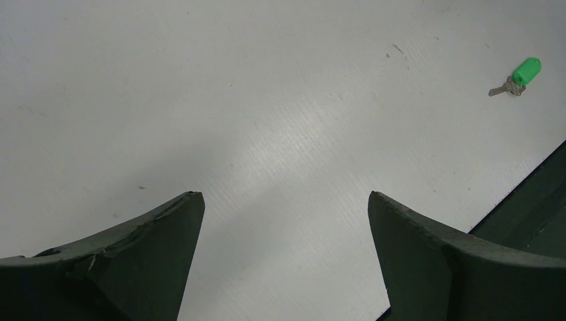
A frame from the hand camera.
If the end effector travels 15 inches straight along where it's pointed, does it stop short of the green key near (527, 70)? (Y/N) N
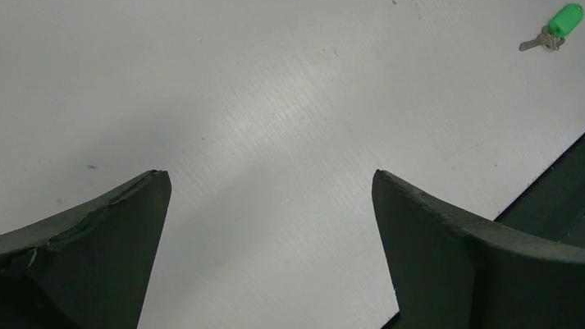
If the end effector travels 20 inches straight along where it's pointed, does it stop short of the green-tagged key near (563, 23)? (Y/N) N
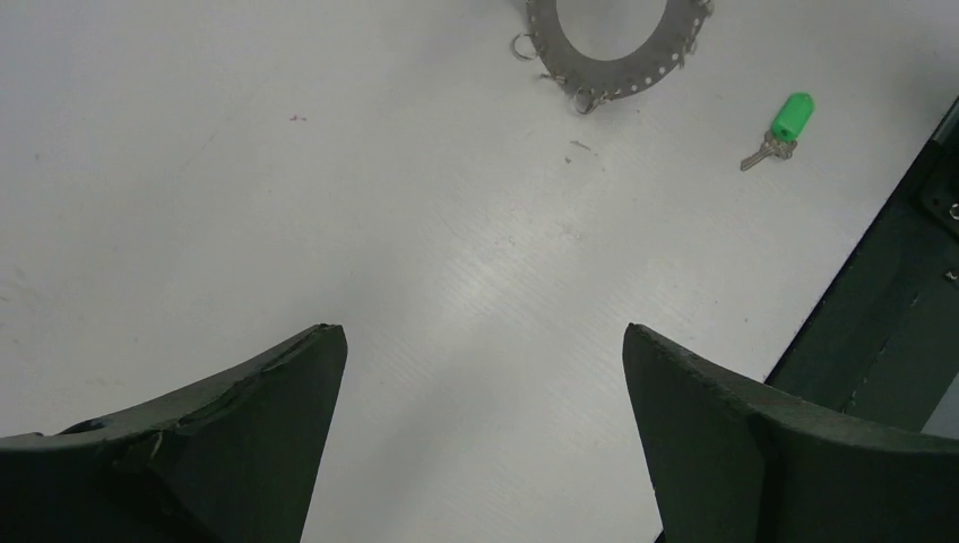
If the end effector travels 20 inches straight along where it's pointed, does it stop short of the green key near (794, 115)? (Y/N) N
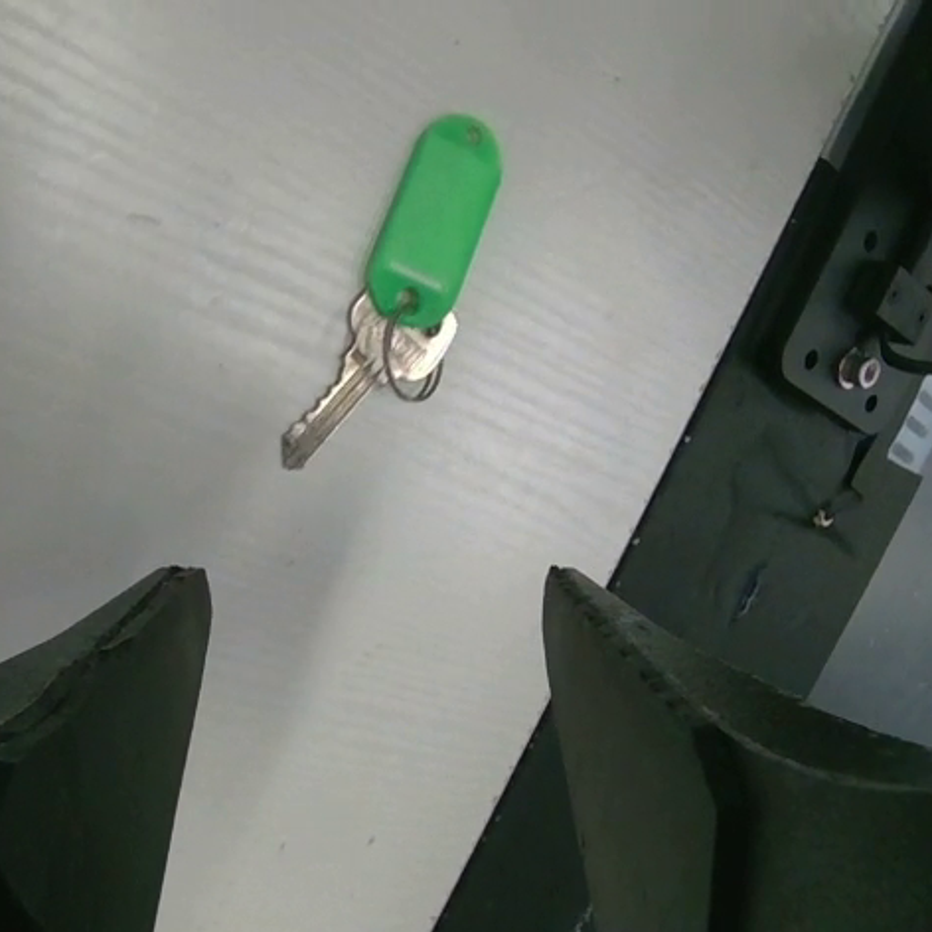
If the end effector travels 5.1 inches straight along where it's pointed, does it stop short of the green-tagged key near (401, 324)? (Y/N) N
